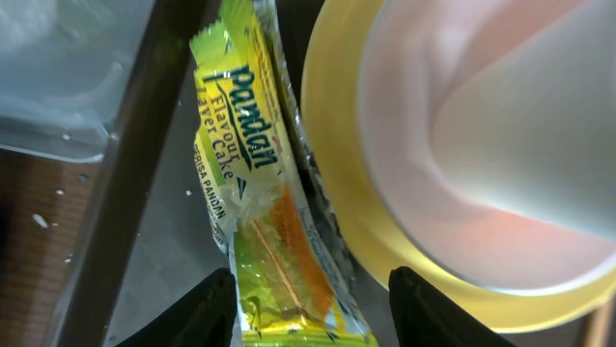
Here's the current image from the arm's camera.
Distance from camera: which is greater, the spot at column 439, row 317 or the spot at column 5, row 266?
The spot at column 5, row 266 is further.
How much distance separates the camera from the spot at column 251, row 237, in inches?
Estimated at 4.8 inches.
Please report the distance between the lens and the spot at column 263, row 95. In inches, please.
That's 4.6 inches.
I want to know how far the spot at column 496, row 110 is from the camera. In inches, please.
Estimated at 3.8 inches.
How far apart, point to point, are the spot at column 351, row 234 and the spot at column 251, row 237, in inches?
The distance is about 1.6 inches.
Please determine how far apart the spot at column 263, row 95 and the spot at column 68, row 280 are. In inches, please.
They're about 4.2 inches apart.
what is distance between the spot at column 5, row 266 and the spot at column 439, row 317
In inches, please.
6.1 inches
